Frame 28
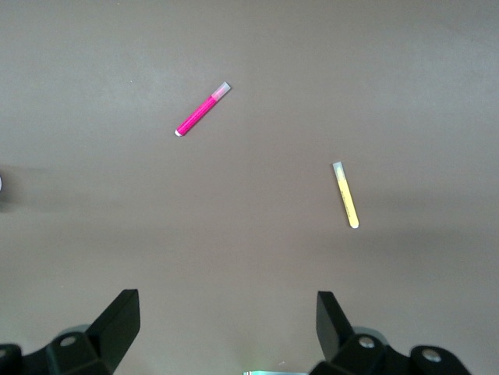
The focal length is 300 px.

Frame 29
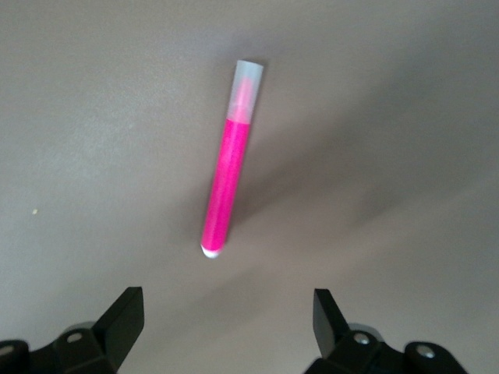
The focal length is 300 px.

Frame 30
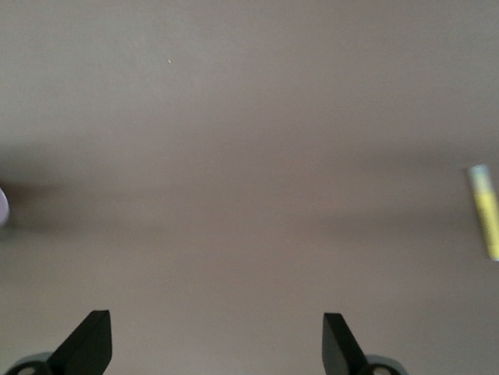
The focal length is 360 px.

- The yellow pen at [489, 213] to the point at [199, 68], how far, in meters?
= 0.413
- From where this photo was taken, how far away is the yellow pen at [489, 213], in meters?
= 0.454
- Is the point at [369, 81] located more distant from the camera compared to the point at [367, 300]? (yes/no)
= no
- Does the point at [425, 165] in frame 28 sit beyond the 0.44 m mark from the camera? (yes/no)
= yes
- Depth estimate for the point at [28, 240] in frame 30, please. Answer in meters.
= 0.575
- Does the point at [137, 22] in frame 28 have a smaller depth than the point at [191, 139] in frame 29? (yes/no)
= no
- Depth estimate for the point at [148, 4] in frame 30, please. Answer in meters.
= 0.453
